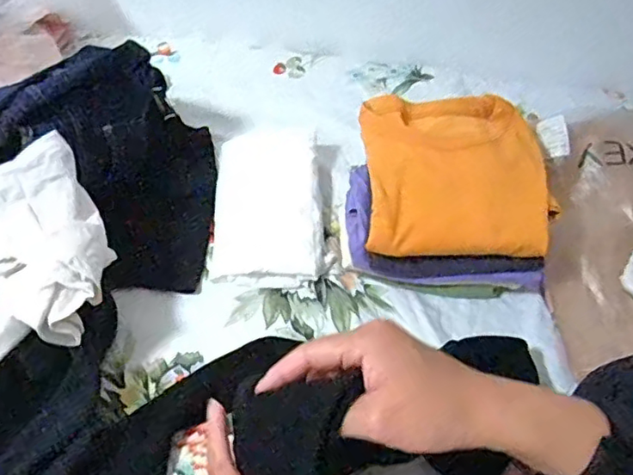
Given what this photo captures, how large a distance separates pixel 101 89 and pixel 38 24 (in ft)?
1.33

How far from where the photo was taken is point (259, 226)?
78.9cm

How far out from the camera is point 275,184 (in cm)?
82.3

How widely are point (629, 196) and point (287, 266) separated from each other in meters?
0.45

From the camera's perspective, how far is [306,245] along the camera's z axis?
0.75 m

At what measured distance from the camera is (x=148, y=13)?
1044mm

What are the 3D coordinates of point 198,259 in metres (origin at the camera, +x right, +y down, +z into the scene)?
(-0.155, 0.029, 0.773)

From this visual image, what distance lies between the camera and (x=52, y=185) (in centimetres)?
64.9

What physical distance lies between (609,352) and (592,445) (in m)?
0.38

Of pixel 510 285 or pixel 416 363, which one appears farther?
pixel 510 285

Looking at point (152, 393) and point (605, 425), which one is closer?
point (605, 425)

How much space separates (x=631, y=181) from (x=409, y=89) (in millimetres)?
376

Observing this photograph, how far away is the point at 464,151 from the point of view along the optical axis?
2.393 ft

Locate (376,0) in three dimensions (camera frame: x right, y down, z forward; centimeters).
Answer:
(9.9, -39.2, 97.6)

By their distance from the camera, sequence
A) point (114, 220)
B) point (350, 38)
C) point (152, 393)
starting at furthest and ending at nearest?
point (350, 38) > point (114, 220) > point (152, 393)

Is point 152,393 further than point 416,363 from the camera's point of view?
Yes

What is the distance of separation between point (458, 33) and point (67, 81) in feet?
1.99

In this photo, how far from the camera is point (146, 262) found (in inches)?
29.33

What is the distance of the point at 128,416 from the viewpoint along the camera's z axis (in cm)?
65.7

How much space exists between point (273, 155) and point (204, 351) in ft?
1.02

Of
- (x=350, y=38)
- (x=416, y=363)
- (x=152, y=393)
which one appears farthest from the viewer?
(x=350, y=38)

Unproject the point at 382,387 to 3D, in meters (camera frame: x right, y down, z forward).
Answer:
(0.036, 0.083, 0.327)

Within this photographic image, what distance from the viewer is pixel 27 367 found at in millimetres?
659
